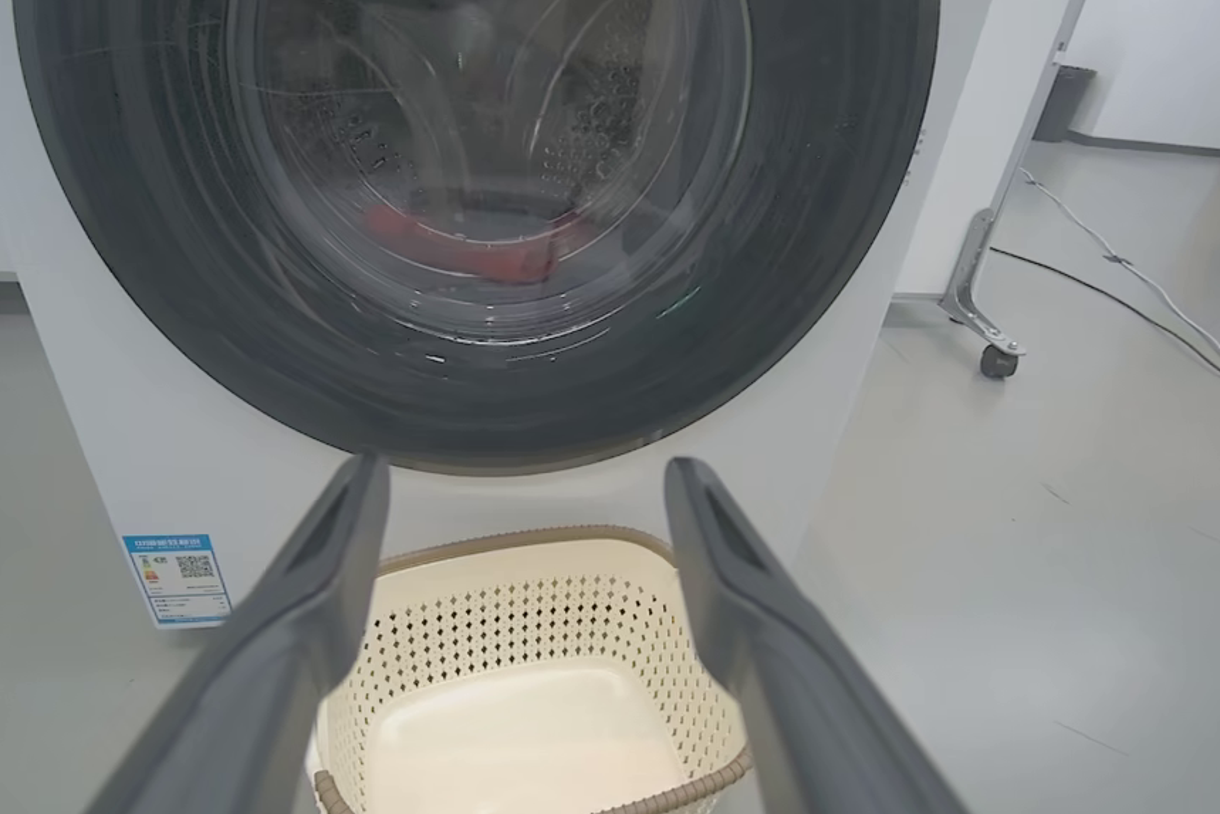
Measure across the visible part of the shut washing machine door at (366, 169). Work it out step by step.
Physical size ≈ 45.6 cm
Edge pixels: (53, 169), (906, 169)
Size in the image = 906 - 53 = 853 px
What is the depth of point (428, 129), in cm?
45.0
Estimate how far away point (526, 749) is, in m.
0.52
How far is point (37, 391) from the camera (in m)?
0.89
